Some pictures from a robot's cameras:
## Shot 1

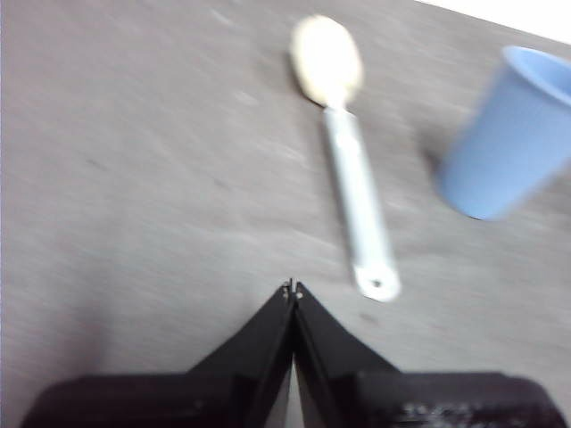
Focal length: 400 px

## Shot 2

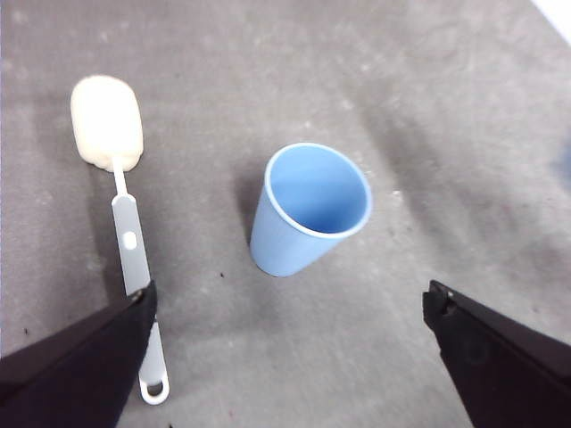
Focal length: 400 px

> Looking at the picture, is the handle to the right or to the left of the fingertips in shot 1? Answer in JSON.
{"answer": "right"}
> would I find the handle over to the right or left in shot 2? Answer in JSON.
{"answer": "left"}
